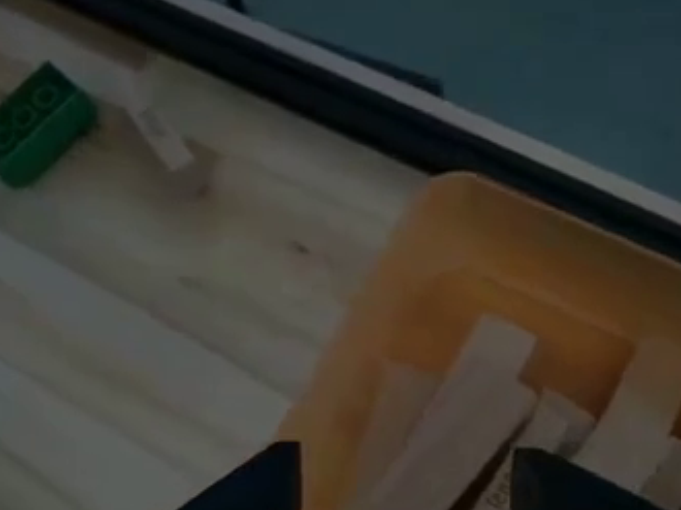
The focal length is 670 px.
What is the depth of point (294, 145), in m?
0.350
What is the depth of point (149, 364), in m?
0.327
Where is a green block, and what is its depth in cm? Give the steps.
Position in the image: (44, 116)
Edge pixels: (7, 99), (61, 156)
Size in the image = sqrt((61 - 7)**2 + (156 - 99)**2) = 79 px
Actual size ~ 4.1 cm
Depth = focal length * actual size / size in the image = 670 * 4.1 / 79 = 34.8 cm
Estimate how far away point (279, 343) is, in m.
0.321
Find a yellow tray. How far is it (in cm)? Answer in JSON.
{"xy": [490, 255], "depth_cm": 30.7}
